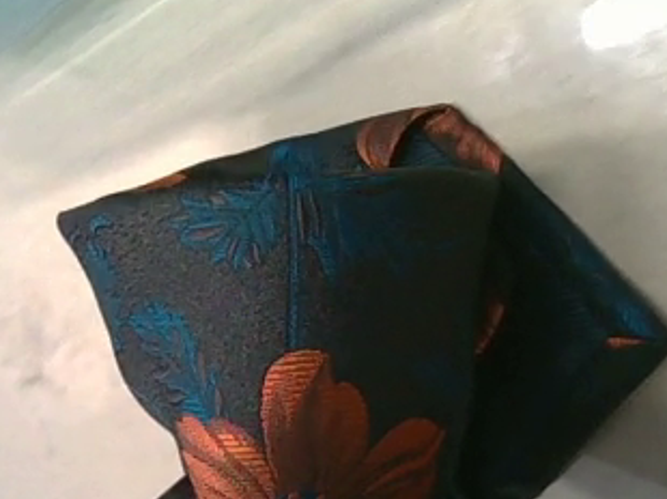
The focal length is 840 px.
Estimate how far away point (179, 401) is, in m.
0.114
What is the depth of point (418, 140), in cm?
13.6
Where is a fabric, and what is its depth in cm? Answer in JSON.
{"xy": [369, 332], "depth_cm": 11.0}
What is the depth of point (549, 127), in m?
0.132
